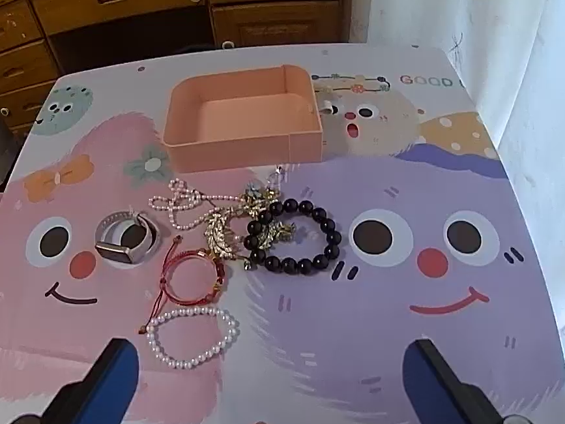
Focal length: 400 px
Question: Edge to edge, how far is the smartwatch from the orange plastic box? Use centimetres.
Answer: 6.3

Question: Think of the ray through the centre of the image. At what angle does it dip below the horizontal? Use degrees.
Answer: 56

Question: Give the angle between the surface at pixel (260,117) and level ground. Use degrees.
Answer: 1

